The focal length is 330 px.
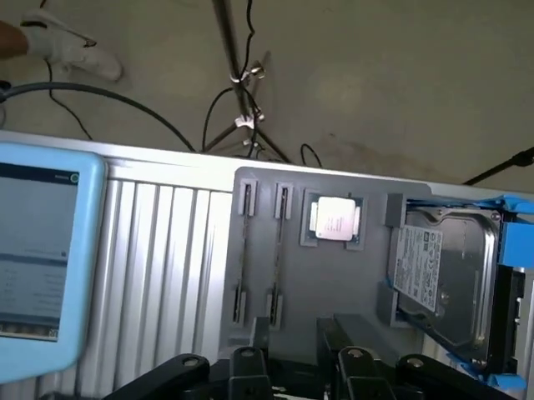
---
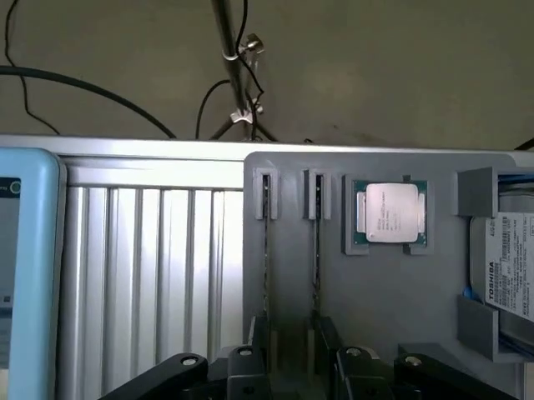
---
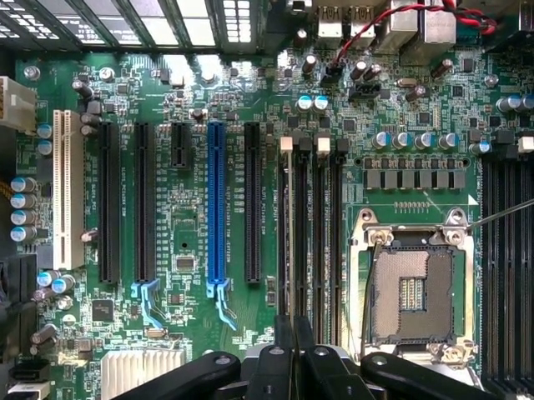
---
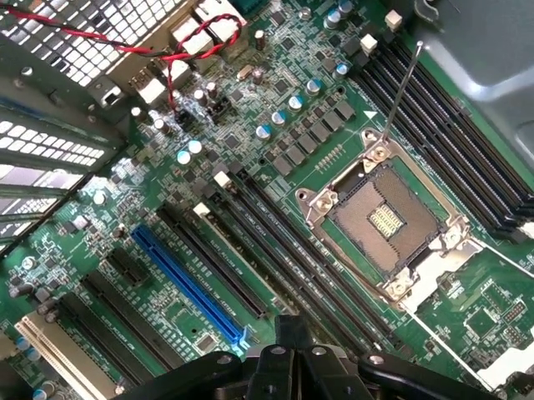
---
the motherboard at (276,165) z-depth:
19.8 centimetres
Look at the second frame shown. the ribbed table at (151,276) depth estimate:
25.1 centimetres
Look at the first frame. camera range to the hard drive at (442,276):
24.0 centimetres
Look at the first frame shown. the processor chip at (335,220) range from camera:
32.9 centimetres
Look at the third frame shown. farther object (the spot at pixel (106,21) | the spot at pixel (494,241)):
The spot at pixel (494,241)
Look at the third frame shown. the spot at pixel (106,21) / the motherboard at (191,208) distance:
10.5 centimetres
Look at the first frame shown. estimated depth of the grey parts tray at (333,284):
34.3 centimetres
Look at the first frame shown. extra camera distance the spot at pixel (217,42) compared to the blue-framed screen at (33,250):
89.2 centimetres
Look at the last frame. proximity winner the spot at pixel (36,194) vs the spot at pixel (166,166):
The spot at pixel (36,194)
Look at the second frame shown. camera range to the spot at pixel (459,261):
24.6 centimetres
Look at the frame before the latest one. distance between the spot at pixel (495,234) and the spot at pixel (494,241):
0.5 centimetres
